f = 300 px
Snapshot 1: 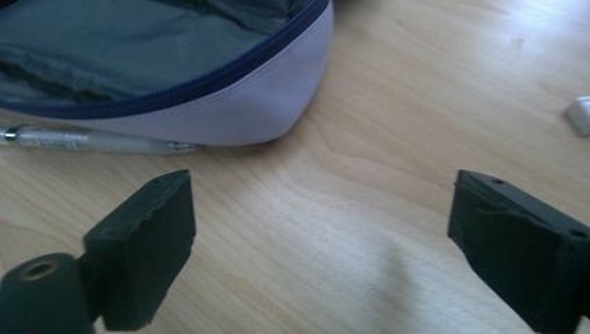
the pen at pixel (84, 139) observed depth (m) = 0.148
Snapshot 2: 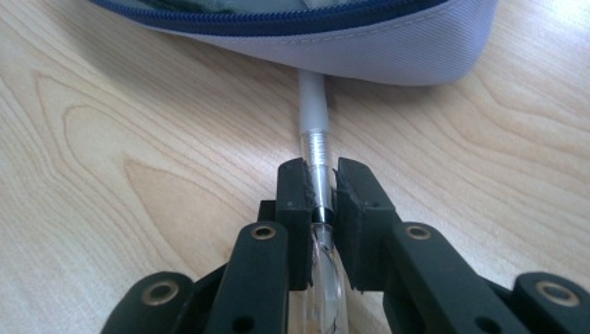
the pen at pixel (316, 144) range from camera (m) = 0.098
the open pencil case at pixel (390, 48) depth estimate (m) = 0.104
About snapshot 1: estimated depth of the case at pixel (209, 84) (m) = 0.110
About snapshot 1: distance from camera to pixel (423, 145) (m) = 0.152
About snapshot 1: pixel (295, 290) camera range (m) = 0.121
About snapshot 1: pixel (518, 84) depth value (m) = 0.170
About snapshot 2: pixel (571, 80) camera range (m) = 0.133
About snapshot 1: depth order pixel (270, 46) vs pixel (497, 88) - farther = pixel (497, 88)
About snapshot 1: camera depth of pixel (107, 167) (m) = 0.149
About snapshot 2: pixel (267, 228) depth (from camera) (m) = 0.071
